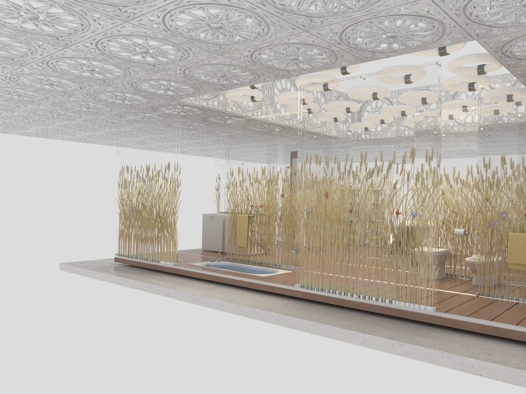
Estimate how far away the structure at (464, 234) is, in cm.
689.0
